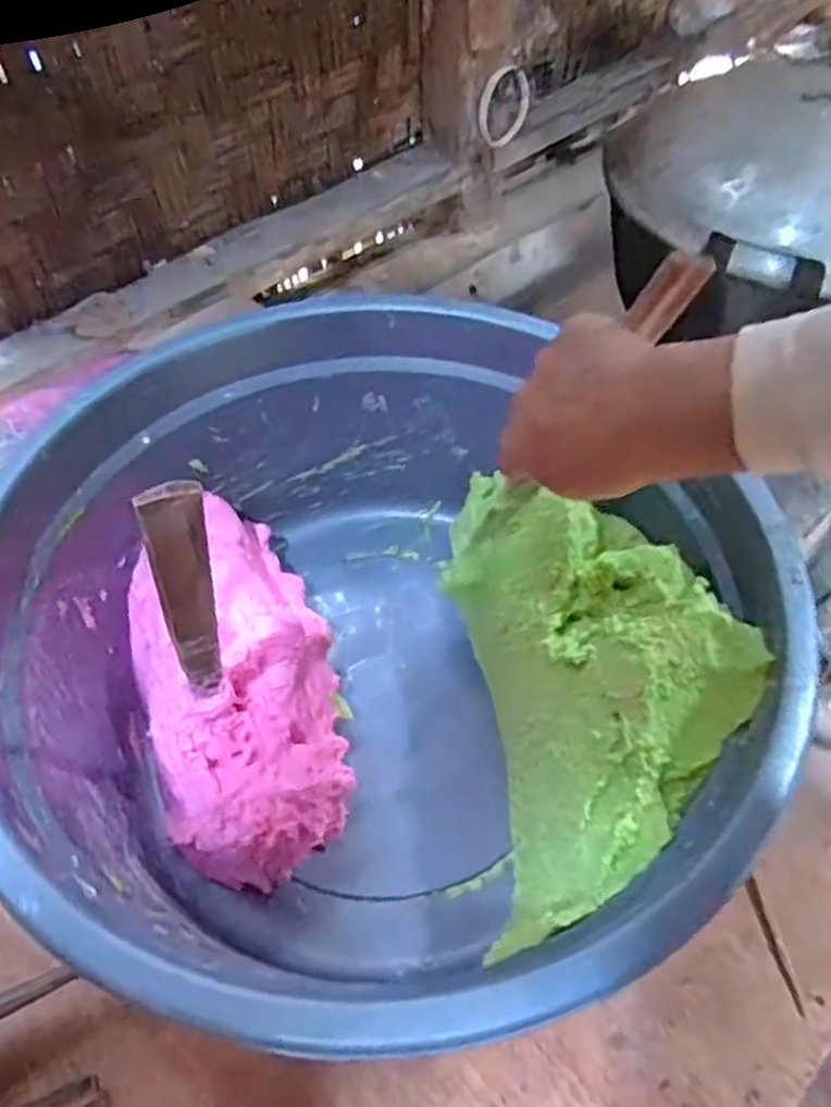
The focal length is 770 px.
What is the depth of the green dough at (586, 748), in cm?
44.4
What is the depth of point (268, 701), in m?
0.433
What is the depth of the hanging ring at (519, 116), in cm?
99.0
